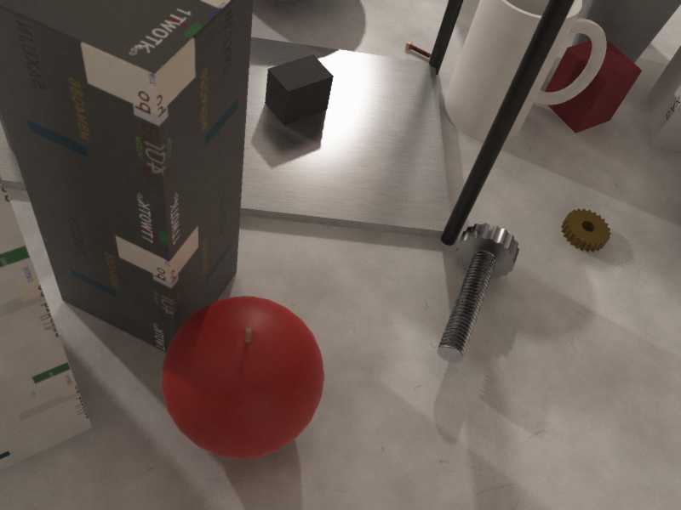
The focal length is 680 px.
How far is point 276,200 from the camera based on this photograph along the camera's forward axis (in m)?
0.452

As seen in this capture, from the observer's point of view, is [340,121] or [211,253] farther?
[340,121]

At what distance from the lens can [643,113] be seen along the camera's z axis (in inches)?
22.98

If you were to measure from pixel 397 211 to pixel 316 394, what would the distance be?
17.4cm

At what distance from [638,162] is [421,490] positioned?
0.336 meters

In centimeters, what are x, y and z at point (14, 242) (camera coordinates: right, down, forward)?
(-10.6, -0.4, 22.0)

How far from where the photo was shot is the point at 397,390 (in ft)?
1.288

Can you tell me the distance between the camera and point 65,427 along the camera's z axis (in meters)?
0.335

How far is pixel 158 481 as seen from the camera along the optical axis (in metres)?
0.342

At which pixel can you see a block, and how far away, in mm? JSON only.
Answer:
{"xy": [298, 89], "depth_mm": 474}

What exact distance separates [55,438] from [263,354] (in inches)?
4.72

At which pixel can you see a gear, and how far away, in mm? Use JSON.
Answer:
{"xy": [580, 227], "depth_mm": 480}

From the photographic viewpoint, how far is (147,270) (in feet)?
1.053

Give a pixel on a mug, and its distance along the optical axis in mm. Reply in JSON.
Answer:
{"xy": [501, 58], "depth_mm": 471}

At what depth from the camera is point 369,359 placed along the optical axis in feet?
1.318

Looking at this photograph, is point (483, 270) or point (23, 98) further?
point (483, 270)

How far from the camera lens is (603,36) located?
1.576 ft

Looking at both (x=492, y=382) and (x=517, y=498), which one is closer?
(x=517, y=498)

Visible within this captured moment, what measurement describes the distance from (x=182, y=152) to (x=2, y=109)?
0.252 feet

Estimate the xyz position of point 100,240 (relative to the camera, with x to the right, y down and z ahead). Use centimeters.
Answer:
(-11.3, -0.7, 31.8)
